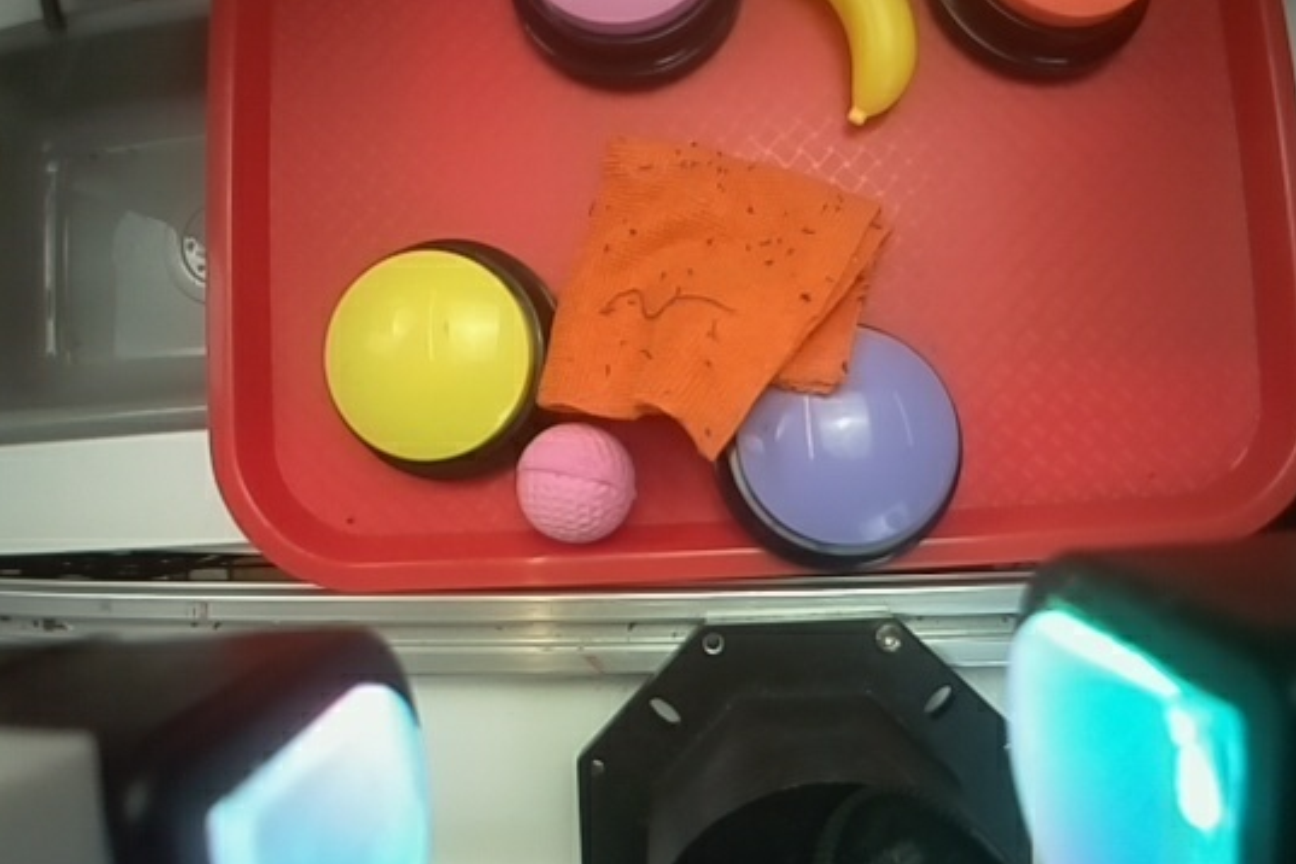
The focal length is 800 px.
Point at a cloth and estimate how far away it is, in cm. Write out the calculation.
Location: (701, 298)
Edges: (579, 260), (850, 347)
Size in pixels = sqrt((850 - 579)^2 + (347 - 260)^2) = 285 px
True size ≈ 9.8 cm
Distance = focal length * true size / size in pixels = 800 * 9.8 / 285 = 27.5 cm
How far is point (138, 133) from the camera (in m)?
0.309
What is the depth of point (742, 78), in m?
0.302
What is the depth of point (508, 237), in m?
0.300
